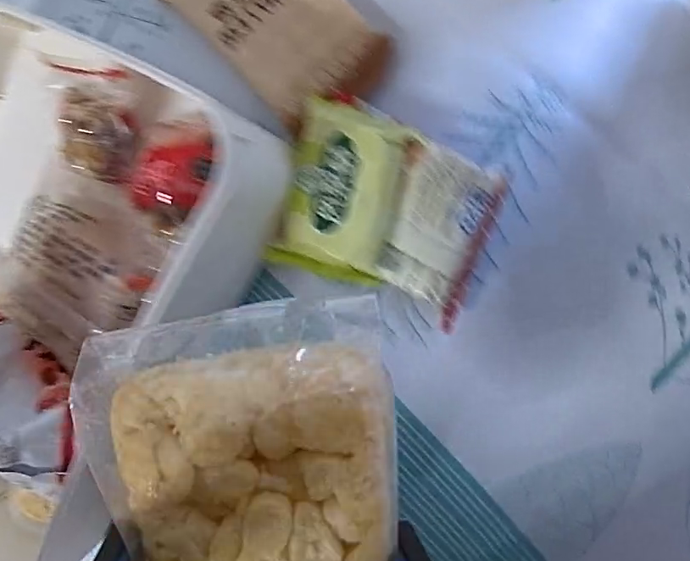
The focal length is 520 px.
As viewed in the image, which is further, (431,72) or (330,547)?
(431,72)

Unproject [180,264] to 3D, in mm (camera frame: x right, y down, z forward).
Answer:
(-50, -6, 153)

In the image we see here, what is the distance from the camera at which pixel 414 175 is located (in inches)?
7.75

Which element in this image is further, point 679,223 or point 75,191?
point 75,191

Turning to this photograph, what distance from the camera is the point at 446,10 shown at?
0.662 ft

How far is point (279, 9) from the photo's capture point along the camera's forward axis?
209 millimetres

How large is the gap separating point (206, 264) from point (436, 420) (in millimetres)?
121

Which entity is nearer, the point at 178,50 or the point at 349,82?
the point at 349,82

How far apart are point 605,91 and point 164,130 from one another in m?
0.187

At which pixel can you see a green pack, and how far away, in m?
(353,195), 0.193 m

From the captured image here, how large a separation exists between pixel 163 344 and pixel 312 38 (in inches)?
6.31

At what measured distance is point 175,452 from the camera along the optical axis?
0.295 ft

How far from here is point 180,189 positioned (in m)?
0.202

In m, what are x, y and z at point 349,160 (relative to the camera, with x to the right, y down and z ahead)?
(0.003, -0.045, 0.191)

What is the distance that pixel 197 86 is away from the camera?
0.780 feet

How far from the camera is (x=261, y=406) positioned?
9.1cm

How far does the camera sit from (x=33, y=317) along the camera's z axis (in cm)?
22.7

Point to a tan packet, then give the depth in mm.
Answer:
(269,8), 211 mm

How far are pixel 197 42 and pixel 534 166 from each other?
0.167 metres
